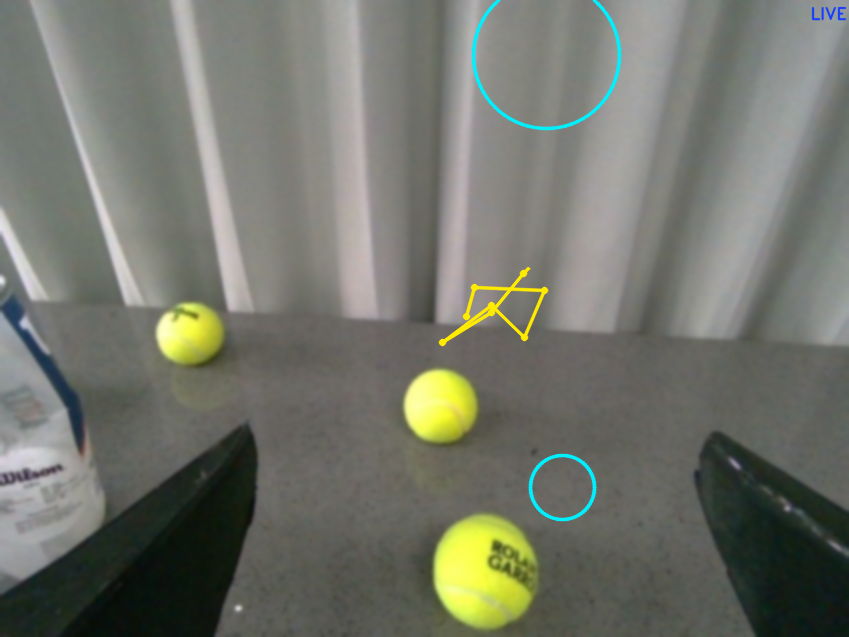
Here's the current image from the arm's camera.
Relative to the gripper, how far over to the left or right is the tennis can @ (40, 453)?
244mm left.
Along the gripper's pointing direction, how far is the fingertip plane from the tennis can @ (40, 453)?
Still 162mm.
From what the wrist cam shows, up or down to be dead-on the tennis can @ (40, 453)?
Head down to aim at the tennis can @ (40, 453).
